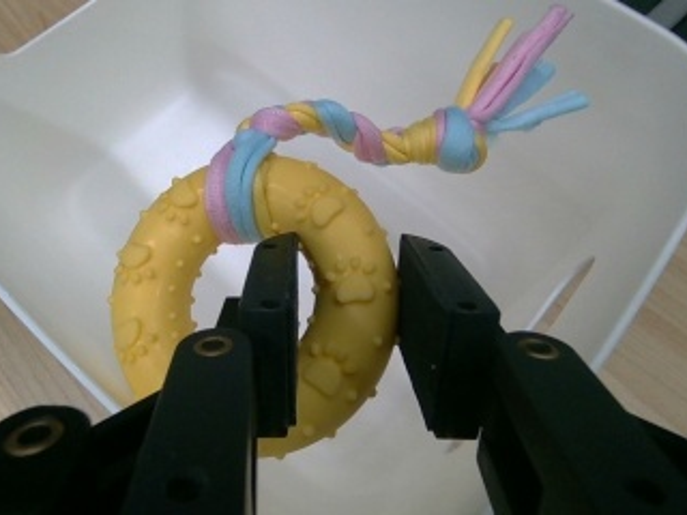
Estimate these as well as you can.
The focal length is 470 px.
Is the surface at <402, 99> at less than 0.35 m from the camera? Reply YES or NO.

YES

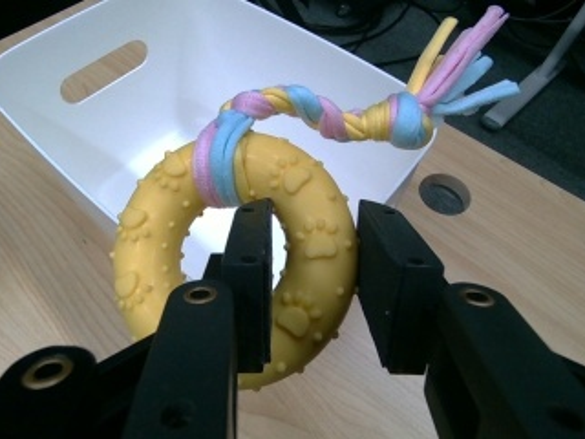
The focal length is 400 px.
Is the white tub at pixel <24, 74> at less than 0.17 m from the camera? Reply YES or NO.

NO

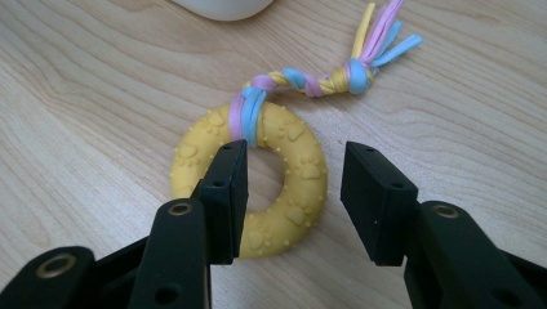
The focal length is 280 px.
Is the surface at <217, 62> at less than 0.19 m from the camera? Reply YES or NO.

YES

